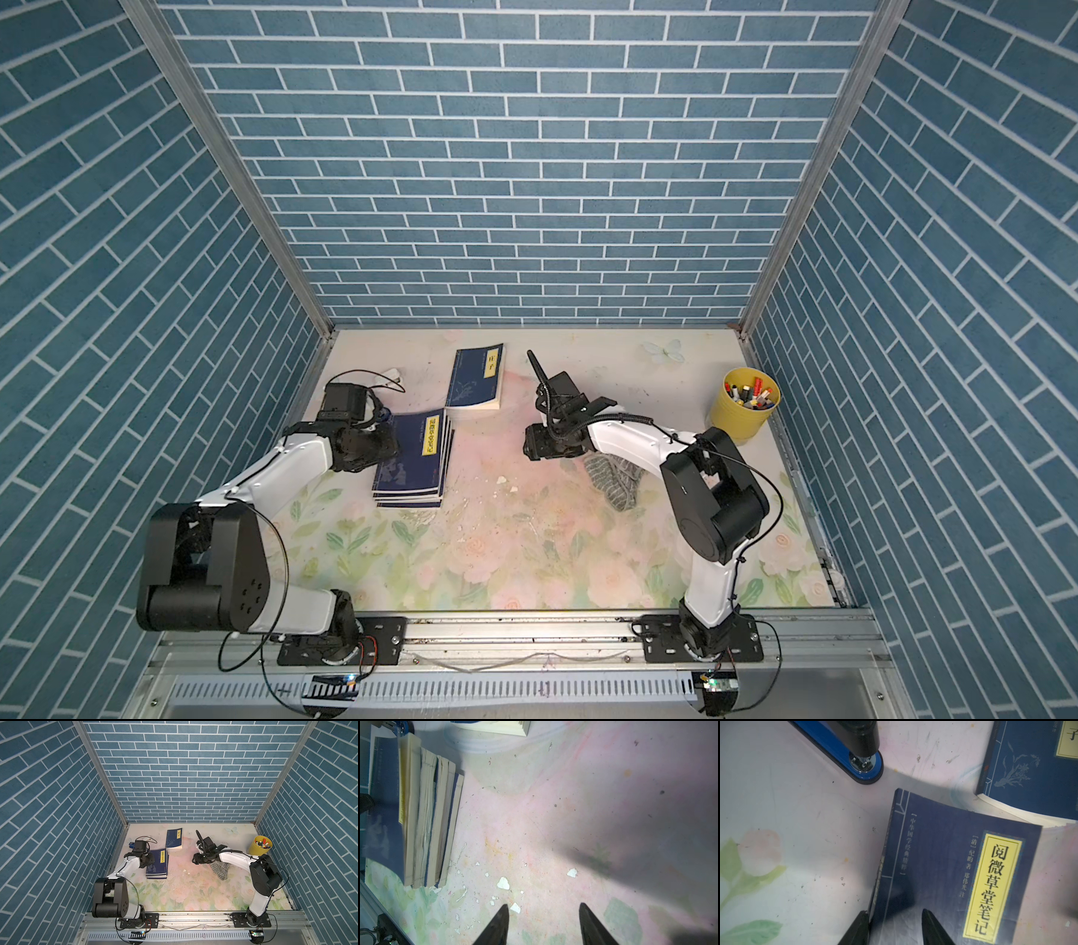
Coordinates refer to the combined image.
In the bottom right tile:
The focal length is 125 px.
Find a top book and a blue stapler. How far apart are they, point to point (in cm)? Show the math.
Top book: at (943, 861), depth ≈ 9.8 cm
Blue stapler: at (864, 767), depth ≈ 13.5 cm
Offset in the image plane ≈ 11.3 cm
Depth offset = 13.5 − 9.8 = 3.7 cm
Distance = √(offset in the image plane² + depth offset²) = √(11.3² + 3.7²) = 11.9 cm
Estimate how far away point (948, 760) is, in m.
0.165
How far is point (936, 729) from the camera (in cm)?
16.1
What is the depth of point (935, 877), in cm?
9.7
